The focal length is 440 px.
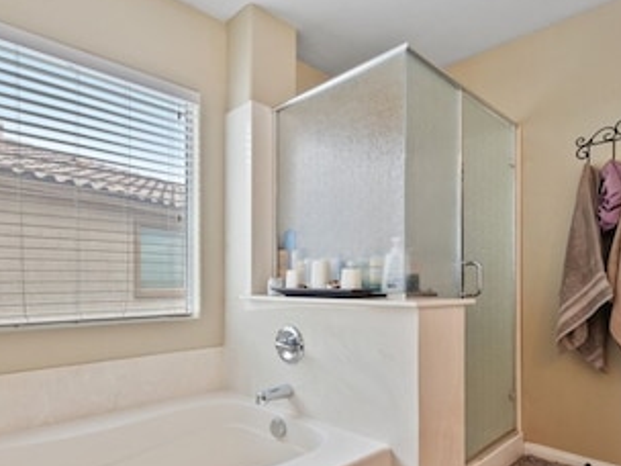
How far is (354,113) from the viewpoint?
2049mm

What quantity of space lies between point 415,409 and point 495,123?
173cm

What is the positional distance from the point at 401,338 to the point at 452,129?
42.8 inches

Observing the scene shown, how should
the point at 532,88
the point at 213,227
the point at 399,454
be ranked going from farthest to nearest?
1. the point at 532,88
2. the point at 213,227
3. the point at 399,454

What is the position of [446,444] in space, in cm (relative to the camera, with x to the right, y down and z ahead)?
(51, 82, 162)

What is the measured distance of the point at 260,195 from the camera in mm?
2239

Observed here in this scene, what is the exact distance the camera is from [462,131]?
226 cm

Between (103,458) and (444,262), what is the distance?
5.33ft

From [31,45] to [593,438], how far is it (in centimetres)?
322

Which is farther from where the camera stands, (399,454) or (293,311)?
(293,311)

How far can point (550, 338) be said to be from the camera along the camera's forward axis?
2.55 meters

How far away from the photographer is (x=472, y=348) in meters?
2.18

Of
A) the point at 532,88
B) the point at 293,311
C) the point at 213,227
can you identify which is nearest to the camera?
the point at 293,311

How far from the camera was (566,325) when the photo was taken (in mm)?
2340

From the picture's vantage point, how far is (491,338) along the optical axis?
7.79 feet

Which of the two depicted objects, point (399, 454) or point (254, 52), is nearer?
point (399, 454)

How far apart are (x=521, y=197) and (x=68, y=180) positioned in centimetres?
243

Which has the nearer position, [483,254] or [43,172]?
[43,172]

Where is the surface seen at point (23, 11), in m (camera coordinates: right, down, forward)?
(-1.13, -0.84, 1.75)

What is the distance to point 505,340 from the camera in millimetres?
2529

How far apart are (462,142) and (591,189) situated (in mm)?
747

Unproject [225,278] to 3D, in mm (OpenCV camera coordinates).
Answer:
(-461, 263, 2263)

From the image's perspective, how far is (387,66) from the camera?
194 cm
